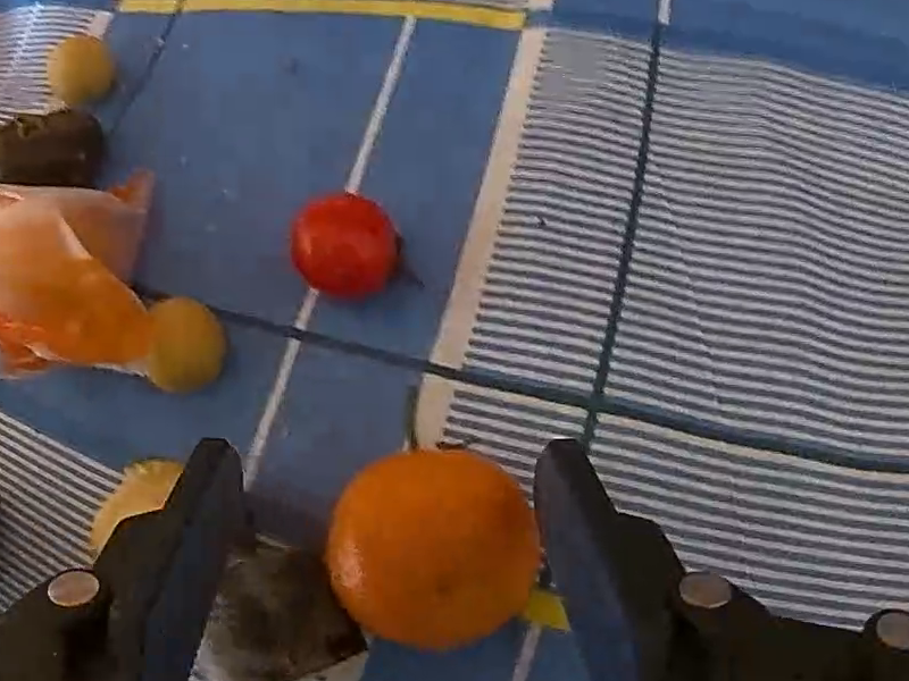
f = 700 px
- To move the small orange near (435,537) onto the spot where the red fruit near (341,245) is, which way and how far in camera left/right, up/down and forward/back?
A. left: 0.8 inches; up: 2.1 inches; forward: 1.9 inches
B. left: 0.8 inches; down: 2.1 inches; forward: 1.9 inches
- A
- Is the red fruit near (341,245) narrower than 3 inches or not?
A. Yes
B. No
- A
